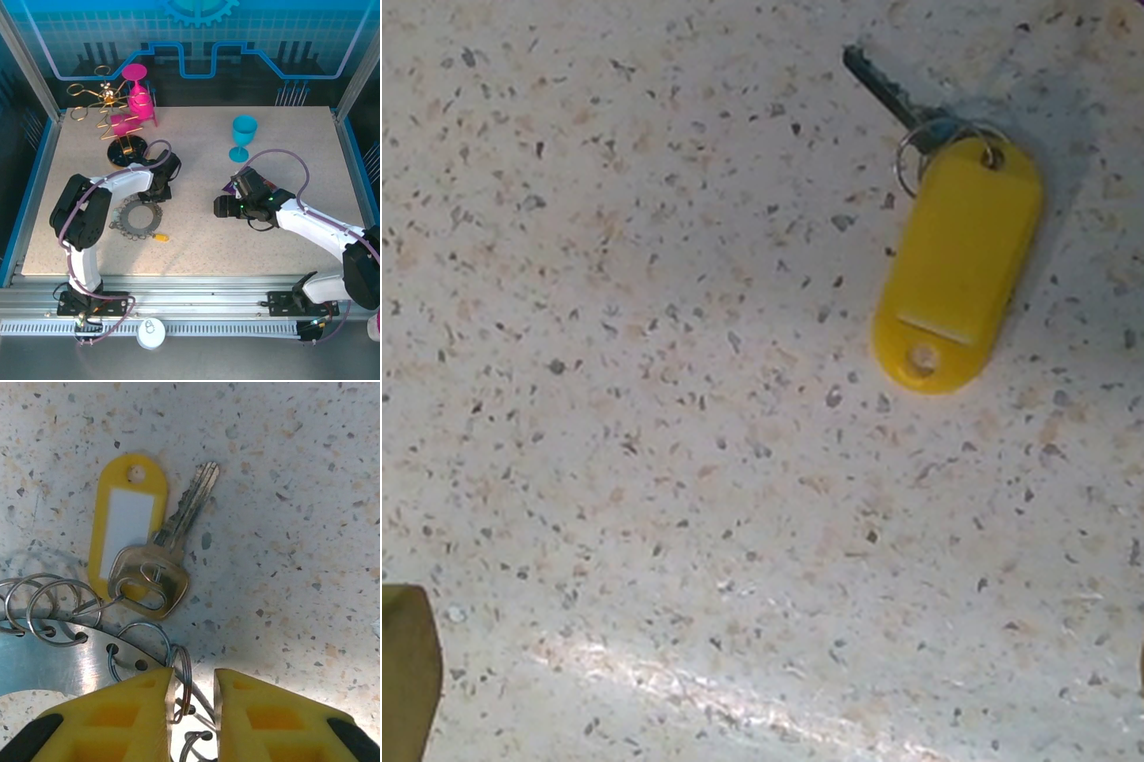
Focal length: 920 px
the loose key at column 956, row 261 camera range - 16.7 centimetres
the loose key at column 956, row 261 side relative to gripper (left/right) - Right
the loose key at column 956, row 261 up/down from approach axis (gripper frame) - Up by 0.3 centimetres
